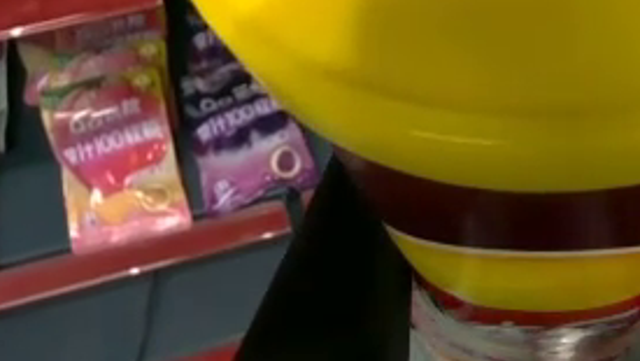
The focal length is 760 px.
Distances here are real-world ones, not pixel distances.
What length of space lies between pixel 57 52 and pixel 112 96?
101 millimetres

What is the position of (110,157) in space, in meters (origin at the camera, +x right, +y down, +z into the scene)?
(-0.192, -0.024, 0.770)

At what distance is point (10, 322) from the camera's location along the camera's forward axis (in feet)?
3.86

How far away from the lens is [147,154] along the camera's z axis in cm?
76.8

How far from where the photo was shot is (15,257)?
78.5cm

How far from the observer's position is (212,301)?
1.16 metres

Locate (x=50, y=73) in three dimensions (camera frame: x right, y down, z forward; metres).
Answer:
(-0.262, -0.108, 0.816)

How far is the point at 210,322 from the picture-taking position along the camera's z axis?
3.763 feet

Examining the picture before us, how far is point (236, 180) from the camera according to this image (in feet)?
2.48

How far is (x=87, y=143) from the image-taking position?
774mm

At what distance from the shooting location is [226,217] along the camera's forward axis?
759 millimetres

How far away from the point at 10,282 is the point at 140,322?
15.50 inches

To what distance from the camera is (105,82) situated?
786 millimetres

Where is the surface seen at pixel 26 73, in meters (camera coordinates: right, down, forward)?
(-0.292, -0.111, 0.842)
